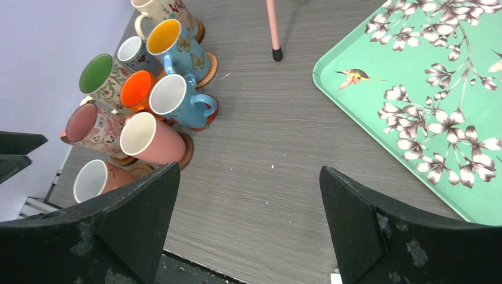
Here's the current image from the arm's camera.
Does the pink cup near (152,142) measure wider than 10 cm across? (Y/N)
N
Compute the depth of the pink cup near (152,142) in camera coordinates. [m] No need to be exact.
about 0.43 m
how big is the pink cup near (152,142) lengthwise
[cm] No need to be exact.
about 12 cm
